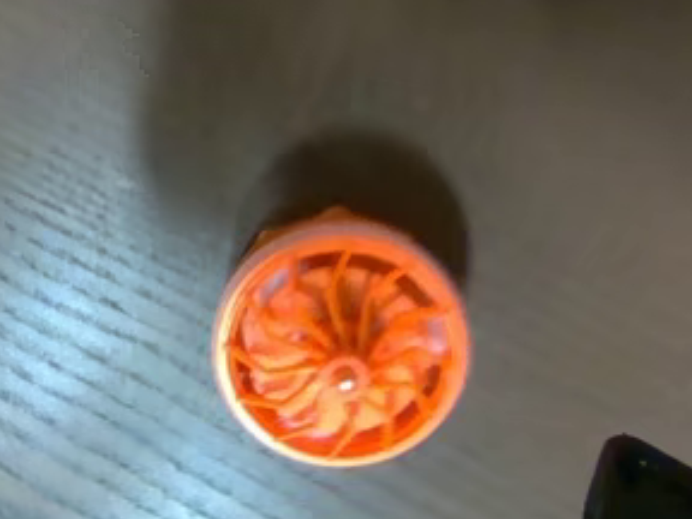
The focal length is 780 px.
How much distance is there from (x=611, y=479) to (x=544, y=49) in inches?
3.89

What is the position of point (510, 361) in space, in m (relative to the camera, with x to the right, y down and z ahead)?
(0.036, 0.023, 0.189)

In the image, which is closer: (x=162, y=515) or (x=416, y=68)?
(x=416, y=68)

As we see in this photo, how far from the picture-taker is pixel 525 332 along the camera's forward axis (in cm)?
18.8

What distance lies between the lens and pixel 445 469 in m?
0.20

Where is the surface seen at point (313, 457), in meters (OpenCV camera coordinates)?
(-0.007, 0.040, 0.165)

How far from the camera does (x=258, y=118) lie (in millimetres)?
169

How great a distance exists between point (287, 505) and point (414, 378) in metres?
0.06

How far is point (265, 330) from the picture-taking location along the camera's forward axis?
0.16m

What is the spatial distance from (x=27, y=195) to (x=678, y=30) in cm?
14.5

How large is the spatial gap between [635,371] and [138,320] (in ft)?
0.37

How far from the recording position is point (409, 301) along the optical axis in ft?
0.52

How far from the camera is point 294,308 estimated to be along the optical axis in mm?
156

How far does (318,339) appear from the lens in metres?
0.16

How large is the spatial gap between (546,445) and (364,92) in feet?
0.30

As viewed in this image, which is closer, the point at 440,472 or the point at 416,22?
the point at 416,22

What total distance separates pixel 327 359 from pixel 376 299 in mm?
15

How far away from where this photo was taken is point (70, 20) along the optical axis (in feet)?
0.53

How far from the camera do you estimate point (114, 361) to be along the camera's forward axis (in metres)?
0.18

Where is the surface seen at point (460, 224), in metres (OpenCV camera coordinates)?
(0.024, -0.008, 0.180)
